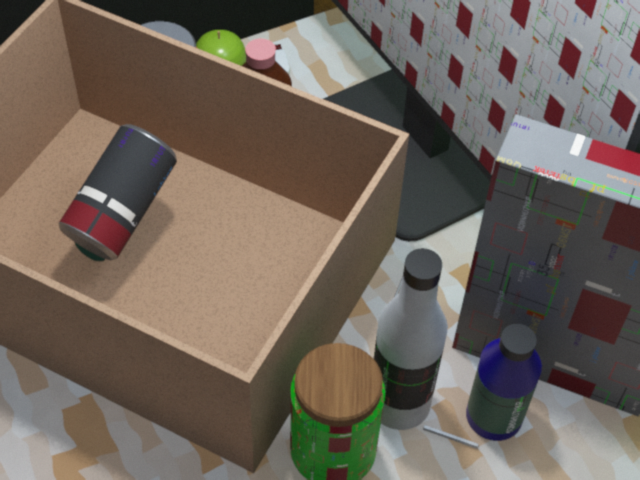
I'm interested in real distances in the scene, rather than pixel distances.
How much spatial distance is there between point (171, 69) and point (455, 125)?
29.3cm

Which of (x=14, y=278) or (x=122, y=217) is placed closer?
(x=14, y=278)

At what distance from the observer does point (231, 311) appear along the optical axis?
3.757 ft

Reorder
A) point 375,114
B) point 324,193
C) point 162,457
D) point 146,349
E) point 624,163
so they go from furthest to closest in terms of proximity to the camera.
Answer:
point 375,114 → point 324,193 → point 162,457 → point 146,349 → point 624,163

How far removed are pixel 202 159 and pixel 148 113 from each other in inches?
3.01

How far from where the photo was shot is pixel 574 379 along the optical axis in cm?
108.5

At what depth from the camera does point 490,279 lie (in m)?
1.019

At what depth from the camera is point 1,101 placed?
1150mm

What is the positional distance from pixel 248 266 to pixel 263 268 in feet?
0.051

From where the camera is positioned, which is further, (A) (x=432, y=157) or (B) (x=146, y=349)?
(A) (x=432, y=157)

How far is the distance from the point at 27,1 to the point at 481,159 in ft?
2.246

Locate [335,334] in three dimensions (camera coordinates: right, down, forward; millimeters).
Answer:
(15, 93, 1125)

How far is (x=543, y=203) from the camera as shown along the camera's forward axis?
91.3 cm

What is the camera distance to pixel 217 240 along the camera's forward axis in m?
1.196

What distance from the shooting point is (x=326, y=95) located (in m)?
1.326

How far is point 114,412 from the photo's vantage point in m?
1.079

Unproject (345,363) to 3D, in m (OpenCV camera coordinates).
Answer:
(0.021, 0.104, 0.963)
